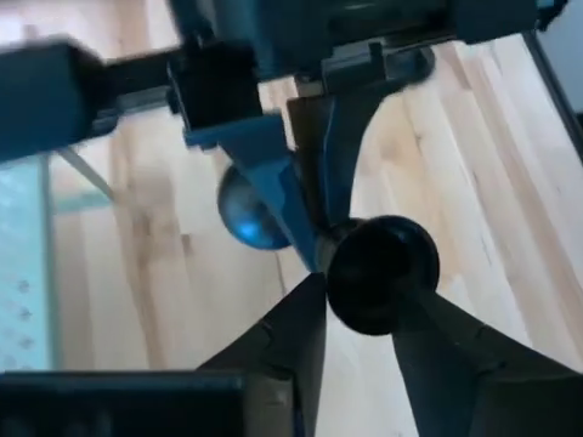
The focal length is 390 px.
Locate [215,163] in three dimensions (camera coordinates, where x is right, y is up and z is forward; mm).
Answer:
(-78, 57, 416)

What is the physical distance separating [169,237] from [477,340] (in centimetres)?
35.9

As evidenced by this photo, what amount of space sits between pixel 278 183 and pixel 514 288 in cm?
34.5

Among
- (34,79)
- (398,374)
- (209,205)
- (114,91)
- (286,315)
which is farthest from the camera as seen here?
(209,205)

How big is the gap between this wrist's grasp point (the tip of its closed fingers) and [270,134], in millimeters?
57

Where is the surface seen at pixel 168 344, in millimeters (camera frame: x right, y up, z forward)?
(-110, -113, 362)

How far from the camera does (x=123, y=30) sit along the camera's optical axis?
463mm

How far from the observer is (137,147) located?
420mm

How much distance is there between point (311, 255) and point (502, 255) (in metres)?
0.32

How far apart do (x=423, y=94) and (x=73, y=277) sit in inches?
16.24

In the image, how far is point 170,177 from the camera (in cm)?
41.0

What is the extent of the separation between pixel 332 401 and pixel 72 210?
30.6cm

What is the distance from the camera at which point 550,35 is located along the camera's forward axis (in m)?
0.72

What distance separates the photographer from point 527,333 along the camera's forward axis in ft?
1.21

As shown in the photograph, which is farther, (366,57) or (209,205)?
(209,205)

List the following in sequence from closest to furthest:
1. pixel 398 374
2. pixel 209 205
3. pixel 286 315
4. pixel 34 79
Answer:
pixel 286 315
pixel 34 79
pixel 398 374
pixel 209 205

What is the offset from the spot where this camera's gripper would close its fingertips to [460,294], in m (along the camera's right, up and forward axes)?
(0.150, -0.056, 0.270)

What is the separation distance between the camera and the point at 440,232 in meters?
0.40

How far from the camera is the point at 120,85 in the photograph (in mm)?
127

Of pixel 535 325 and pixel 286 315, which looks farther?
pixel 535 325

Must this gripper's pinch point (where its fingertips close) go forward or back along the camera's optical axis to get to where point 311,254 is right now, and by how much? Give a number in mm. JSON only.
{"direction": "forward", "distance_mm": 46}

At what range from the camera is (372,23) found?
128 millimetres

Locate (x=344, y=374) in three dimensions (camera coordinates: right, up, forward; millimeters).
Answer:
(49, -143, 355)

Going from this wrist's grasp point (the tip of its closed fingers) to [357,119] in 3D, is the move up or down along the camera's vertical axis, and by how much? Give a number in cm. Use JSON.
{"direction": "up", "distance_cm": 5.5}

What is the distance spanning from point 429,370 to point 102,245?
37.4 cm

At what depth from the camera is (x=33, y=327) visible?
234 millimetres

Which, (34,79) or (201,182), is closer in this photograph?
(34,79)
